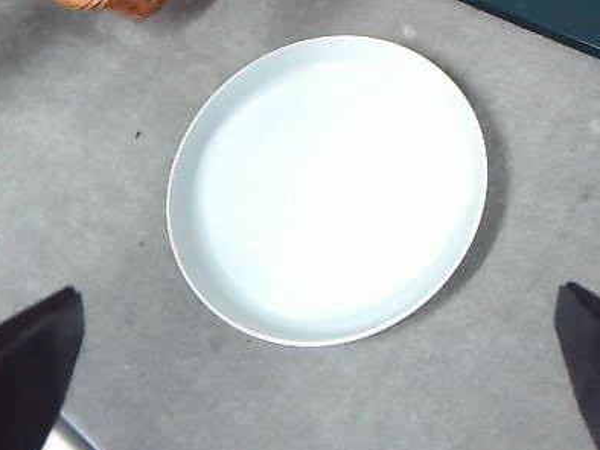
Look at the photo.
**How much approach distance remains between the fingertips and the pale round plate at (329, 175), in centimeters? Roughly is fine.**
26 cm

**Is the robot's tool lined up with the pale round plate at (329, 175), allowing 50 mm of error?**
no

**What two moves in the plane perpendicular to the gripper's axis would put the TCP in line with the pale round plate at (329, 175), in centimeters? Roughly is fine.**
right by 1 cm, down by 9 cm

